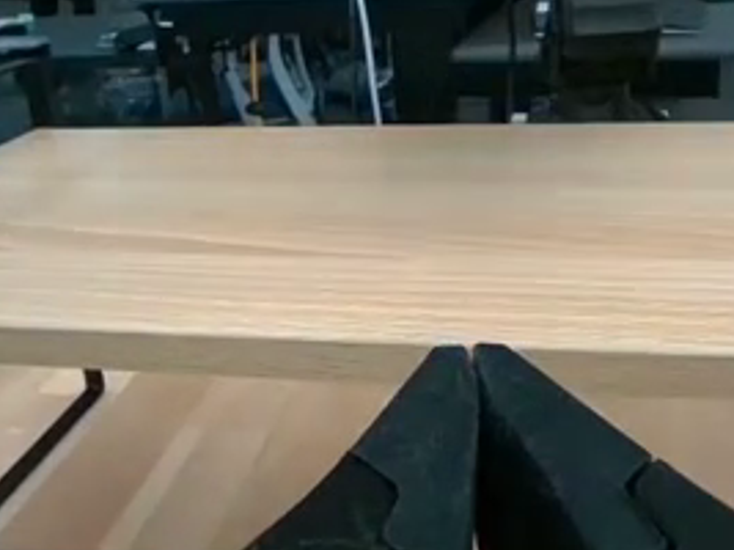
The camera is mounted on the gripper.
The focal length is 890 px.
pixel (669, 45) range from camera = 101.7 centimeters.
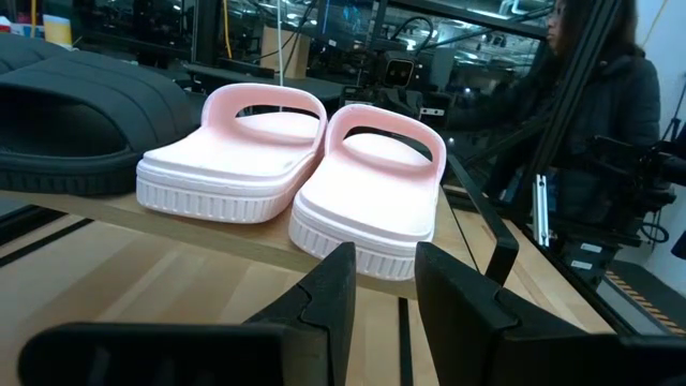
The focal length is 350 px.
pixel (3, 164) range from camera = 18.1 centimeters.
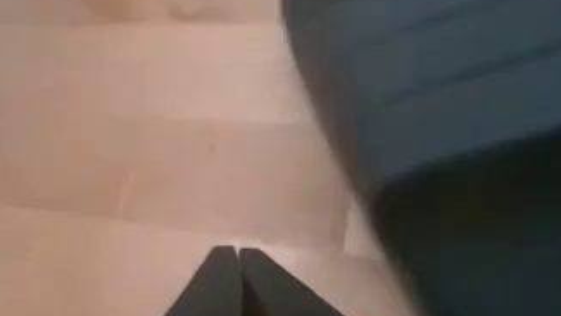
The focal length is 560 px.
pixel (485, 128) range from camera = 15.1 centimeters.
